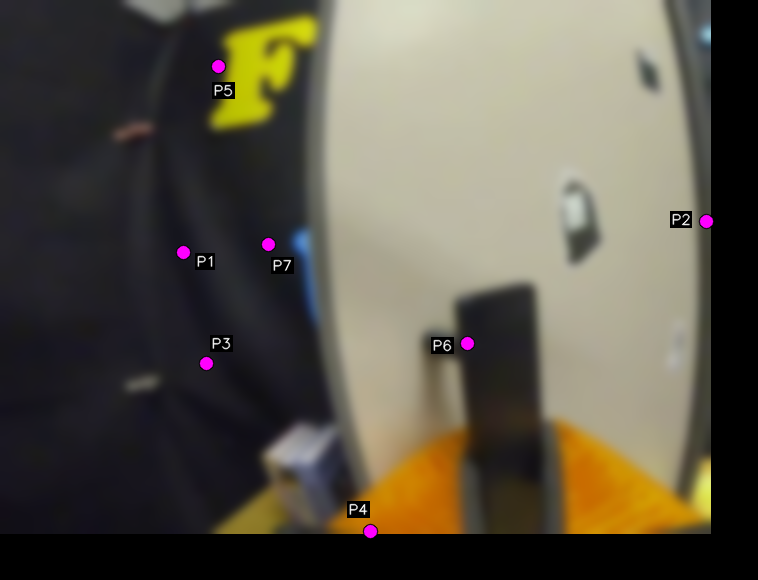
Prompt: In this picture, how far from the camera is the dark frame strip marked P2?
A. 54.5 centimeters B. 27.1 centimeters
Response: B.

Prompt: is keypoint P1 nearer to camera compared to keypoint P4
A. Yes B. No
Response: B.

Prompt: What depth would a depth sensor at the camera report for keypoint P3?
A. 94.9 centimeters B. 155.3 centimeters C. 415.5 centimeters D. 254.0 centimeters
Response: A.

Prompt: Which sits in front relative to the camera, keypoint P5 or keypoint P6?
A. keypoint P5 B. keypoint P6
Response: B.

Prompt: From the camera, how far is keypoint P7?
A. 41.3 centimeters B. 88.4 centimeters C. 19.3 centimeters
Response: B.

